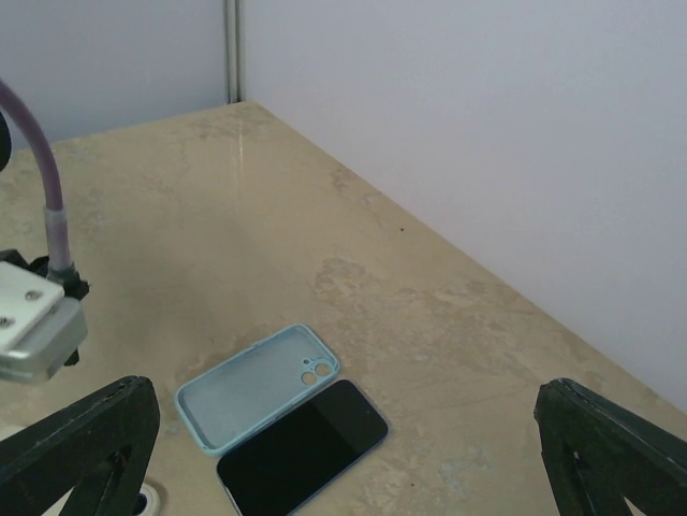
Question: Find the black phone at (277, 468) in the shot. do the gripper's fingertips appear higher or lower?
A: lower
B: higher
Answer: B

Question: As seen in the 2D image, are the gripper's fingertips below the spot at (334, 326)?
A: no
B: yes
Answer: B

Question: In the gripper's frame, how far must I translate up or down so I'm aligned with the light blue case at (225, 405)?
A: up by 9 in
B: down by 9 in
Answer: B

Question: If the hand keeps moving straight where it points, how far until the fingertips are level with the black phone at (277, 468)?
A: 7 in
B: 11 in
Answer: A

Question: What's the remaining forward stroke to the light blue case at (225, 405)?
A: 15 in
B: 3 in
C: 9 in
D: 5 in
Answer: C

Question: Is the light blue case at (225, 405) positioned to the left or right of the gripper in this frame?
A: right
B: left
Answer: B

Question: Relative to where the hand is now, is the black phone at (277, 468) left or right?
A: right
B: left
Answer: B

